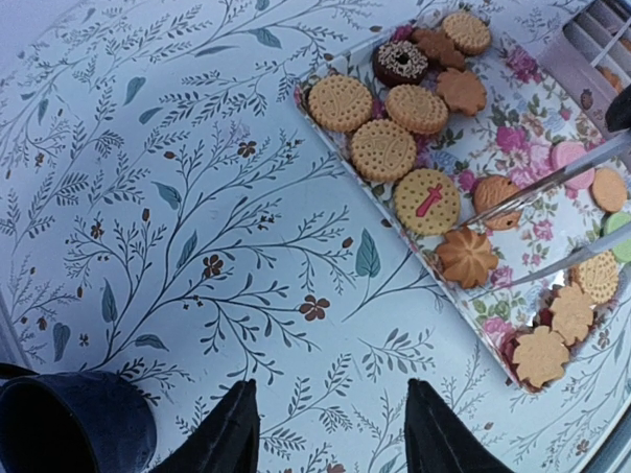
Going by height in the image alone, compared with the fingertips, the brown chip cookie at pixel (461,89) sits higher.
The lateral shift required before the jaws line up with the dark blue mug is 131 mm to the left.
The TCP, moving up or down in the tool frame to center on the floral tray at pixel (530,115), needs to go 52 mm up.
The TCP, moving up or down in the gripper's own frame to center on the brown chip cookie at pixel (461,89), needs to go 68 mm up.
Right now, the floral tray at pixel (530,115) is 284 mm from the gripper tips.
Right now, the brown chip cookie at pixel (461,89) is 247 mm from the gripper tips.
